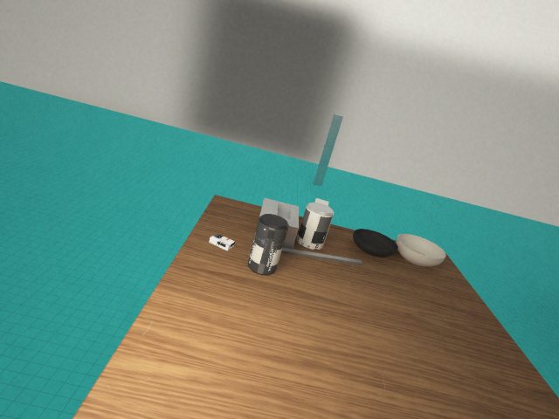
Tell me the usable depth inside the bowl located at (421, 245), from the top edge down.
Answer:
39mm
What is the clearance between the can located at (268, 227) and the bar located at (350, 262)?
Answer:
50mm
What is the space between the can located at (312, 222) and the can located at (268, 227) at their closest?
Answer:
148mm
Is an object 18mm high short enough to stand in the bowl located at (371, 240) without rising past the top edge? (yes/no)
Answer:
yes
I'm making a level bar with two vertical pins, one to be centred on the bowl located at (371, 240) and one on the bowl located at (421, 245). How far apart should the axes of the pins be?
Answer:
139mm
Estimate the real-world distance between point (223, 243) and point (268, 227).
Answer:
156mm
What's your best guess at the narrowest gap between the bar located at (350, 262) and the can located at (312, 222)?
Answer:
24mm
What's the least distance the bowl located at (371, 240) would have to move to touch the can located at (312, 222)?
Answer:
93mm
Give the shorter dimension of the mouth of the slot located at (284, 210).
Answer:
36mm
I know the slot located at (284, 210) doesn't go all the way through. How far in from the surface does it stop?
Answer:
19mm
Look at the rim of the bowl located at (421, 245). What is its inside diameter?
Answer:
138mm
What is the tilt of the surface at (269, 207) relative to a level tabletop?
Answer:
0 deg
